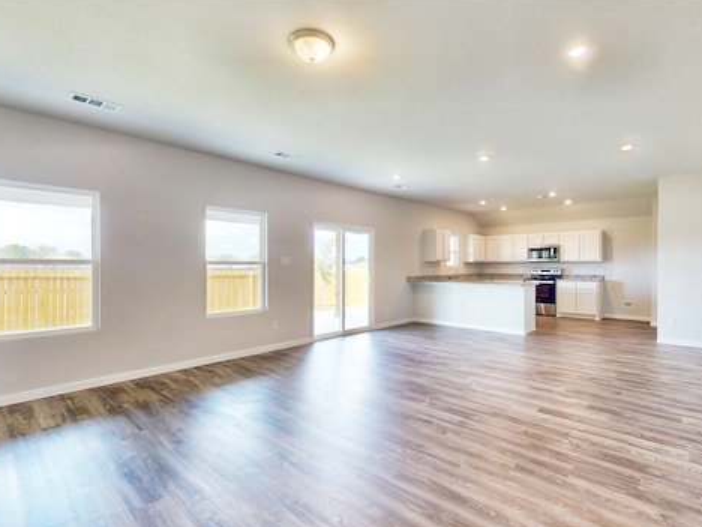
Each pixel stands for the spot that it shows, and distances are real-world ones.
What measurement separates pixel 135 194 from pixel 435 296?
559cm

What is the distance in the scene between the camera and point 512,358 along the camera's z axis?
4.83 metres

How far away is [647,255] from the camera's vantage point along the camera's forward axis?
25.0 feet

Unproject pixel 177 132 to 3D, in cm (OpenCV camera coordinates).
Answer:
(-184, -141, 426)

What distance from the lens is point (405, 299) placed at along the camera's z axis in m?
7.98

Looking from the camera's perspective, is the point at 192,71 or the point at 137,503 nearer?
the point at 137,503

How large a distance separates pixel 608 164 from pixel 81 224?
21.2 feet

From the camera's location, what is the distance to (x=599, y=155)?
14.6ft

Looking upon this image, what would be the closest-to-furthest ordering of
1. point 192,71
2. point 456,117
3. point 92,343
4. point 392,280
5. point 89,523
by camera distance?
point 89,523 → point 192,71 → point 456,117 → point 92,343 → point 392,280

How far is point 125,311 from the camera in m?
4.39

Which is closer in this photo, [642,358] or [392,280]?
[642,358]

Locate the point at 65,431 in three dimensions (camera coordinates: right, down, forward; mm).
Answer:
(-2180, 1301, 3130)

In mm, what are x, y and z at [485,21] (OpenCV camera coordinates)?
(784, -1393, 2082)

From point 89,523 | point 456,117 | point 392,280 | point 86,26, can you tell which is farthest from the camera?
point 392,280

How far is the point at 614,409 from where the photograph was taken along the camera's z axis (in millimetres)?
3023

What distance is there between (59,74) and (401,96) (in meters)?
2.61

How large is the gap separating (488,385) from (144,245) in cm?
414

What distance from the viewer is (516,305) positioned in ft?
21.1

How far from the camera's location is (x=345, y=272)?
22.4ft

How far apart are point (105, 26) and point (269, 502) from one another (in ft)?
9.60

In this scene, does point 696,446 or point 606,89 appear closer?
point 696,446

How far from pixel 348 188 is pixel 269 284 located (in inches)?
91.7

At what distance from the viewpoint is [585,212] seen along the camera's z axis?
8.20 m
